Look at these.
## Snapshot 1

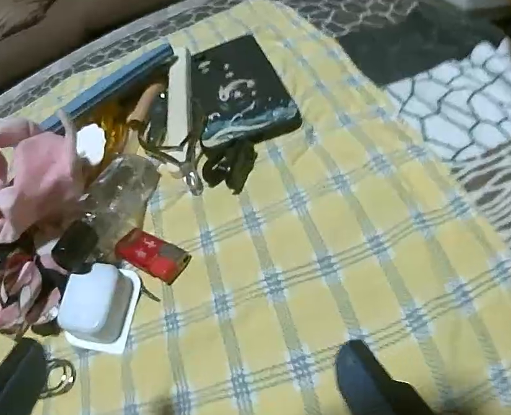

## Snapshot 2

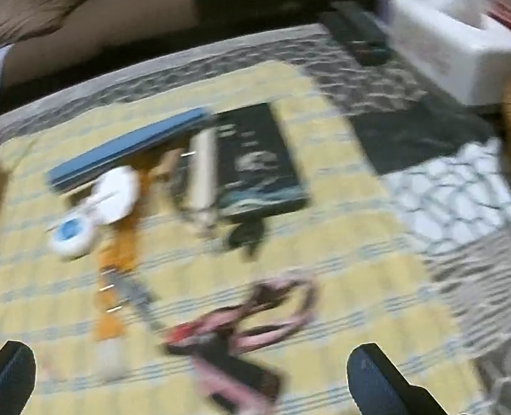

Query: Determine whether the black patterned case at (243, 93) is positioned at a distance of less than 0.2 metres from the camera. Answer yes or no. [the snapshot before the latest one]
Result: No.
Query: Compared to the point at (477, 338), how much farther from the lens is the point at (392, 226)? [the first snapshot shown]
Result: Estimated 0.048 metres.
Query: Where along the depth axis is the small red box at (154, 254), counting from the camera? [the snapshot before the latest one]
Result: It's 0.210 metres away.
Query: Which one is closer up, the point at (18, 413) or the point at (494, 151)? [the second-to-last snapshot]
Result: The nearer one is the point at (18, 413).
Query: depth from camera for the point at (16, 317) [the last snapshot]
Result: Its depth is about 0.271 metres.
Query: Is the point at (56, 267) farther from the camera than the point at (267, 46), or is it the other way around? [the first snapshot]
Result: The point at (267, 46) is further.
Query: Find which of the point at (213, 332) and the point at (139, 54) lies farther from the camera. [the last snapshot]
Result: The farther one is the point at (139, 54).
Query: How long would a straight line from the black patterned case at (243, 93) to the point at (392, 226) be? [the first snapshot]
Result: 0.159 metres or so.
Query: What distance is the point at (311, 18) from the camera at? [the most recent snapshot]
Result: Around 0.954 metres.
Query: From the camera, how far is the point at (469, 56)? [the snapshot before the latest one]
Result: I'd estimate 0.267 metres.
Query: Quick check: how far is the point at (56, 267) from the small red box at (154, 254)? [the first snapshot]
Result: I'd say 0.060 metres.
